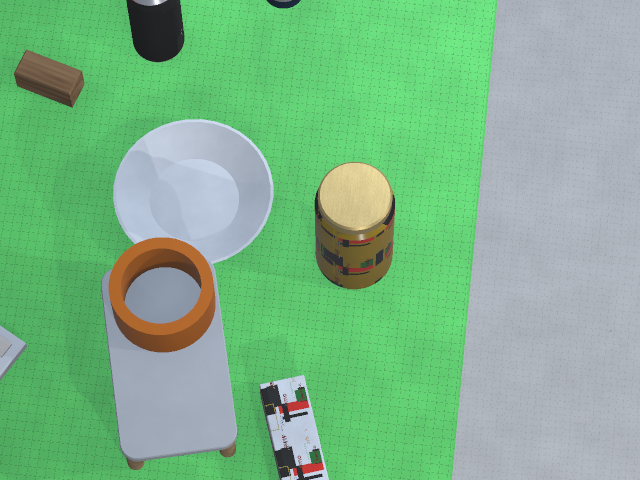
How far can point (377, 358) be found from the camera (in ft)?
8.443

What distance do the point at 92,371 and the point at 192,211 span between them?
19.2 centimetres

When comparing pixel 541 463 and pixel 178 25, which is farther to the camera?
pixel 541 463

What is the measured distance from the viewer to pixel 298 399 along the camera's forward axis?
8.260 ft

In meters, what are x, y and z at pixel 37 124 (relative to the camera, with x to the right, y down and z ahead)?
(-0.286, -0.117, 2.671)

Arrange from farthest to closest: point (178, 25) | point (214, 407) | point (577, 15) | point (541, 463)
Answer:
point (577, 15) → point (541, 463) → point (178, 25) → point (214, 407)

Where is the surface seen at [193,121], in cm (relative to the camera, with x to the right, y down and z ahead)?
(-12.7, -11.9, 264.5)

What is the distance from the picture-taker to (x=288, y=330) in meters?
2.585

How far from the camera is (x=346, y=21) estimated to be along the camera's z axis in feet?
8.903

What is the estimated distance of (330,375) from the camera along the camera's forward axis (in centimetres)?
256.7

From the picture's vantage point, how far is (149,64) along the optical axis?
2696 millimetres

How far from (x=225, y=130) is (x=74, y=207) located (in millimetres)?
170

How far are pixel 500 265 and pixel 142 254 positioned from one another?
1.074m

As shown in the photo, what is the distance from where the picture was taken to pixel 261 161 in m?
2.629

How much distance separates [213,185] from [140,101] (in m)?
0.122

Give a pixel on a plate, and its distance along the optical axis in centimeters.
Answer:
(194,188), 263.9 centimeters

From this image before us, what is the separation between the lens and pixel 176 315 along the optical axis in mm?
2520

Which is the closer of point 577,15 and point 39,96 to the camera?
point 39,96
